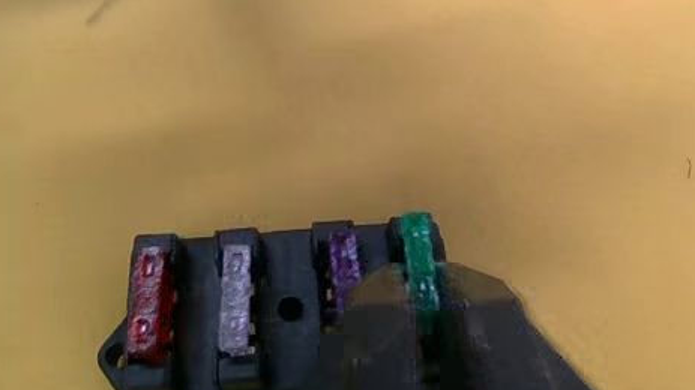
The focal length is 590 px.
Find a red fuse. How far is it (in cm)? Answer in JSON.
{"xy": [152, 282], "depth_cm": 10.5}
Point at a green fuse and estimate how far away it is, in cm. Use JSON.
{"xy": [416, 224], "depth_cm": 11.1}
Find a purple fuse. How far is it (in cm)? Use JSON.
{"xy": [342, 245], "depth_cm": 11.4}
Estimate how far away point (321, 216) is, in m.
0.14
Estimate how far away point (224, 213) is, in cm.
14.1
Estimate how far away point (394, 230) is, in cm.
11.5
